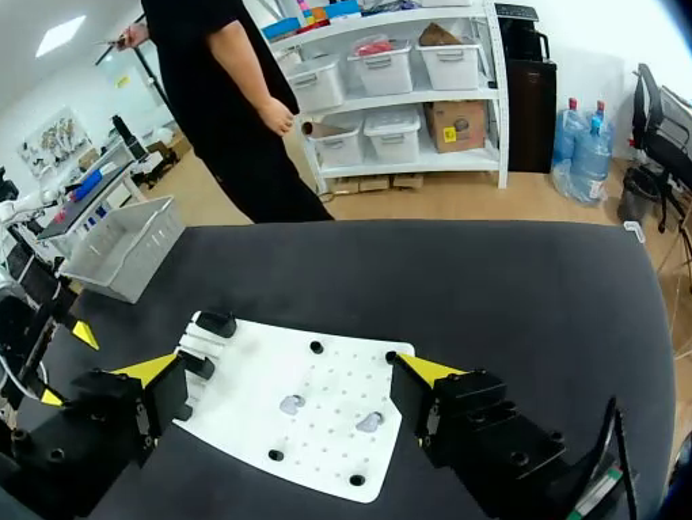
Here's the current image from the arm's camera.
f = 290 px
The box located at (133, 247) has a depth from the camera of 414 millimeters.
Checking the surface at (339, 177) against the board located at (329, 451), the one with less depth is the board located at (329, 451).
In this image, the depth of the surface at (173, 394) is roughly 81 millimeters.
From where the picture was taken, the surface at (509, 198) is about 1408 millimeters away.
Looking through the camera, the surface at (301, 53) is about 1507 millimeters away.
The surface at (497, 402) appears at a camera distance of 70 millimeters.
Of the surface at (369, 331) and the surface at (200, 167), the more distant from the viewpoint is the surface at (200, 167).
